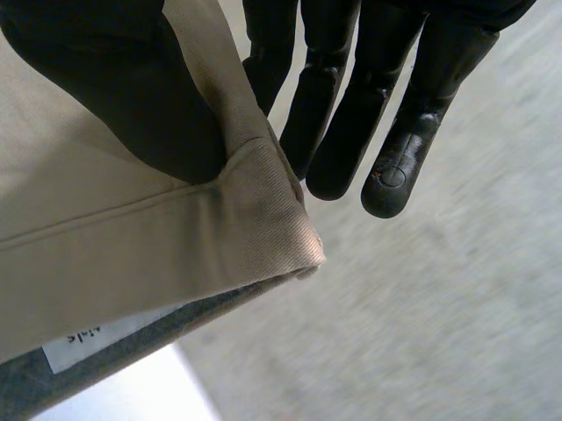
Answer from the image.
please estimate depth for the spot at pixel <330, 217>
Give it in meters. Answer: Approx. 0.704 meters
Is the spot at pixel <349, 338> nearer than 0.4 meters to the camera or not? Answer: No
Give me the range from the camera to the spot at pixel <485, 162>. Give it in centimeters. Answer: Approx. 65.7 centimeters
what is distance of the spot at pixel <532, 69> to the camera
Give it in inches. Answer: Approx. 25.9 inches
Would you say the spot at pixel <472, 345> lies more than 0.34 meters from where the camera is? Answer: Yes
